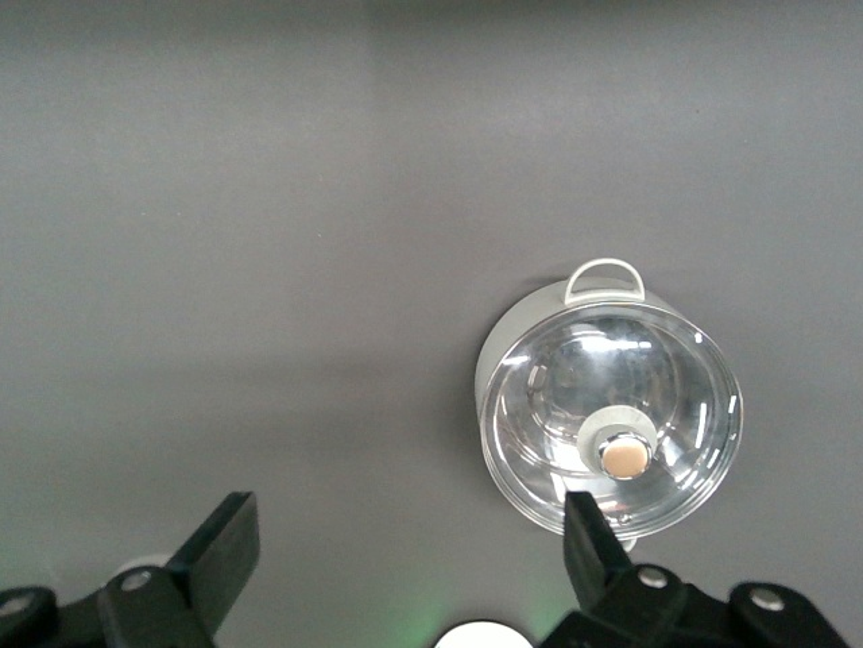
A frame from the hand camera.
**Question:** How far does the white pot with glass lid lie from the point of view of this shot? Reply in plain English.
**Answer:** Close to 23.4 in.

